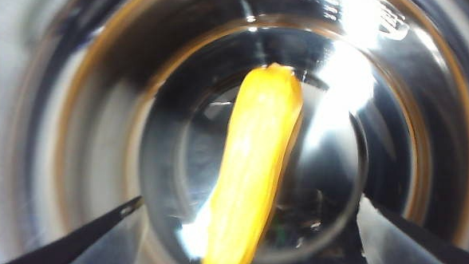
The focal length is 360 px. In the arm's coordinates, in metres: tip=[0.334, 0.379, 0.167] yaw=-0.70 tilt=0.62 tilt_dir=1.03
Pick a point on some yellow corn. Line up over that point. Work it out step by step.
Yellow corn: pixel (250, 173)
Going straight down, the gripper lands at: (265, 211)
Offset right in the image ≈ -0.007 m
Offset up in the image ≈ 0.020 m
Image right, in the arm's axes = (cos(yaw), sin(yaw)) = (cos(-0.70), sin(-0.70)) = (0.765, -0.644)
Image up, in the arm's axes = (-sin(yaw), cos(yaw)) = (0.644, 0.765)
Move = offset right · image right + offset up · image up = -0.007 · (0.765, -0.644) + 0.020 · (0.644, 0.765) = (0.008, 0.020) m
Target = tip + move = (0.334, 0.379) + (0.008, 0.020) = (0.342, 0.399) m
Length of the move = √(0.008² + 0.020²) = 0.022 m
Already lined up (within 0.02 m)? 0.022 ≥ 0.02, so no
